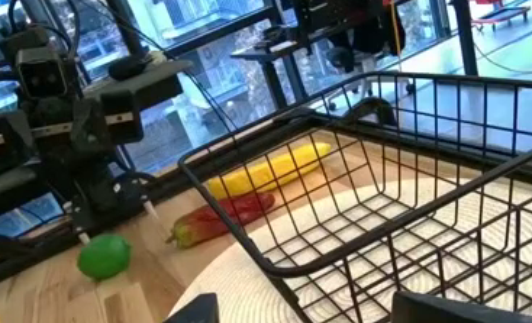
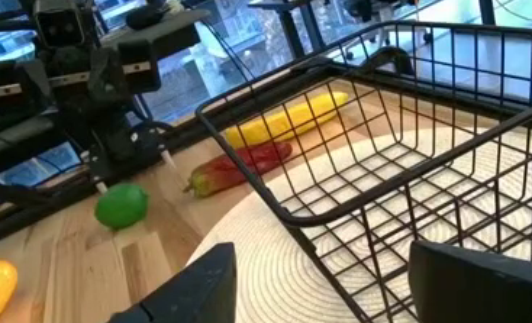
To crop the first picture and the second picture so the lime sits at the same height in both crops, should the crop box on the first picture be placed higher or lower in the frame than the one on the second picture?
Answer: lower
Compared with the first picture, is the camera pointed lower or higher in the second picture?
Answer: lower
